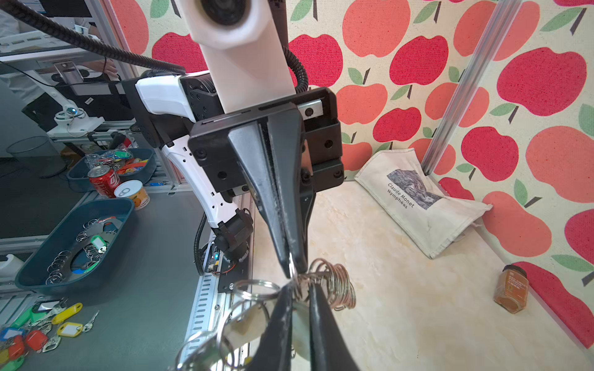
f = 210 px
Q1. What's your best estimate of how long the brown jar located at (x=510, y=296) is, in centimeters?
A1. Somewhere around 11.1 cm.

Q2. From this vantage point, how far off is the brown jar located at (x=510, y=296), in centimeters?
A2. It's roughly 48.1 cm from the lens.

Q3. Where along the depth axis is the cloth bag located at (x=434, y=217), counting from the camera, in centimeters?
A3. 60.6 cm from the camera.

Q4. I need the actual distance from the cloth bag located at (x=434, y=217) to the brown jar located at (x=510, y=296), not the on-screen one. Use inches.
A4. Estimated: 8.6 in.

